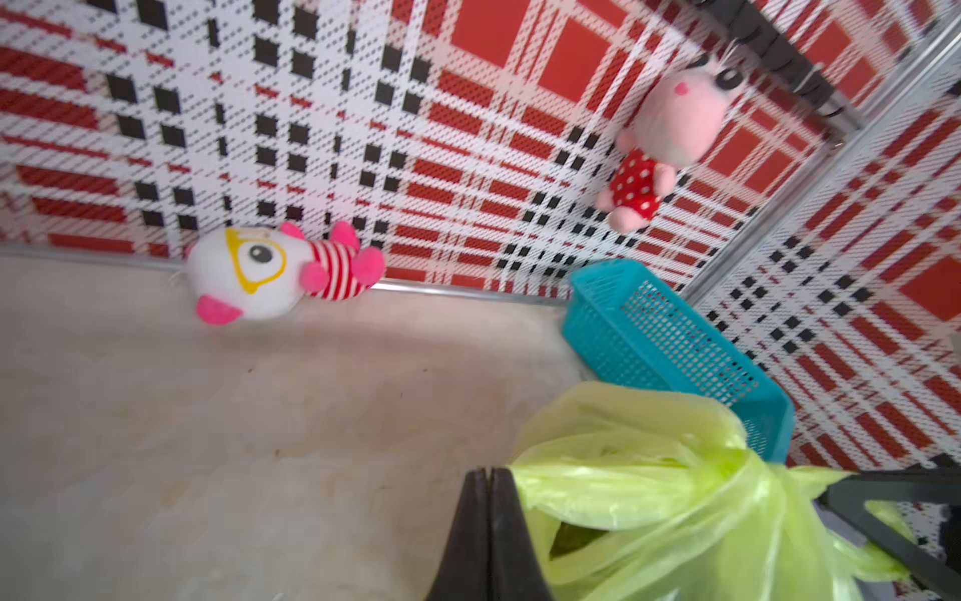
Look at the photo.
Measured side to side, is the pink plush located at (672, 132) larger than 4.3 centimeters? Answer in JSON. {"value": true}
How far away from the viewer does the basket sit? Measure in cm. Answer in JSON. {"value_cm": 69.6}
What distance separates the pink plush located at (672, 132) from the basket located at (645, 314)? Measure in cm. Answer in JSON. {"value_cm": 38.7}
